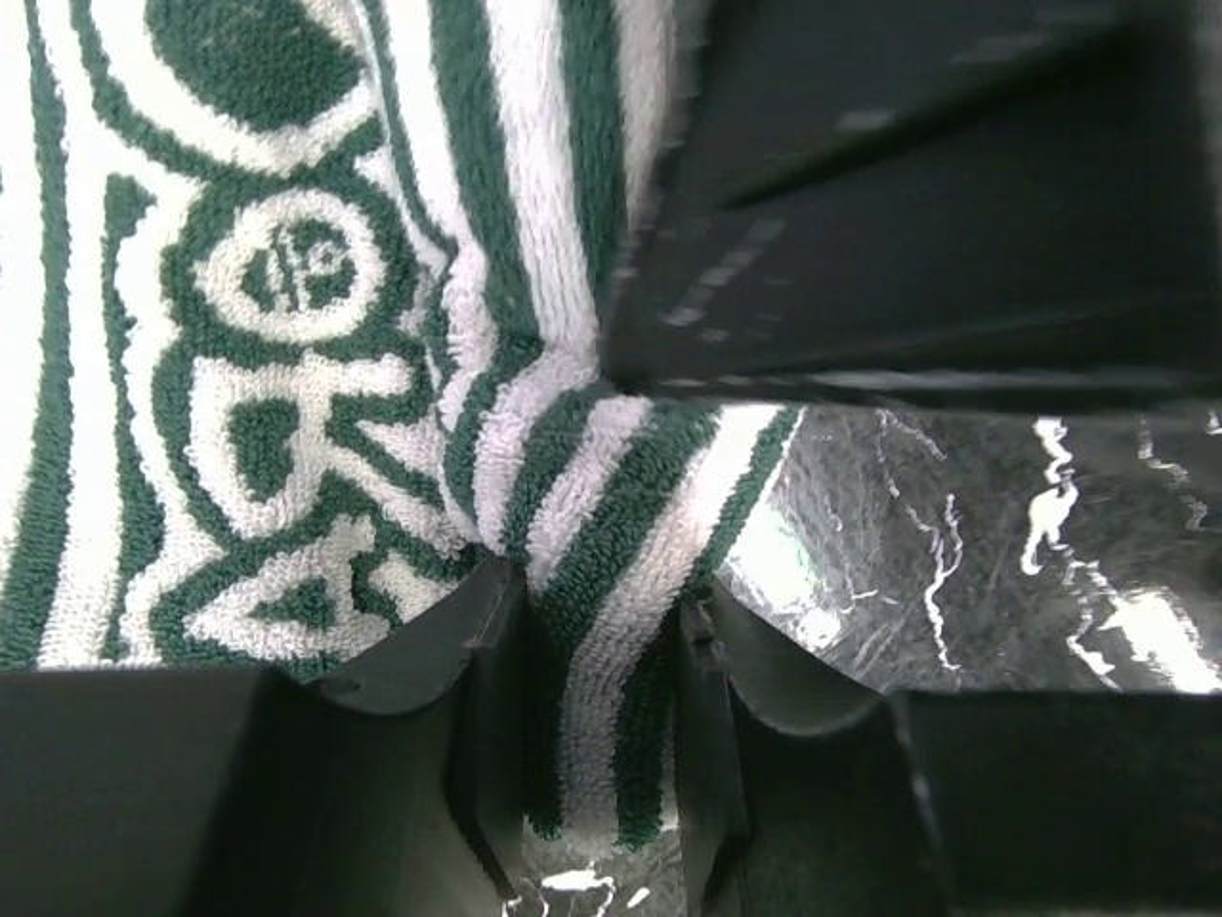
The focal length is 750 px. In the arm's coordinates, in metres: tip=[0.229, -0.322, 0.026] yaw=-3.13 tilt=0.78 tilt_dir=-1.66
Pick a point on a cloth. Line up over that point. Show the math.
Cloth: at (312, 234)
Spot straight below the gripper: (604, 562)
Error right in the image: about -0.056 m
Error up in the image: about 0.064 m
Image right, in the arm's axes = (cos(yaw), sin(yaw)) = (cos(-3.13), sin(-3.13)) = (-1.000, -0.012)
Image up, in the arm's axes = (-sin(yaw), cos(yaw)) = (0.012, -1.000)
Move = error right * image right + error up * image up = -0.056 * (-1.000, -0.012) + 0.064 * (0.012, -1.000) = (0.057, -0.063) m
New position = tip + move = (0.229, -0.322) + (0.057, -0.063) = (0.286, -0.385) m
Distance to move = sqrt(0.057^2 + (-0.063)^2) = 0.085 m
Lined up already (within 0.02 m)? 0.085 >= 0.02, so no
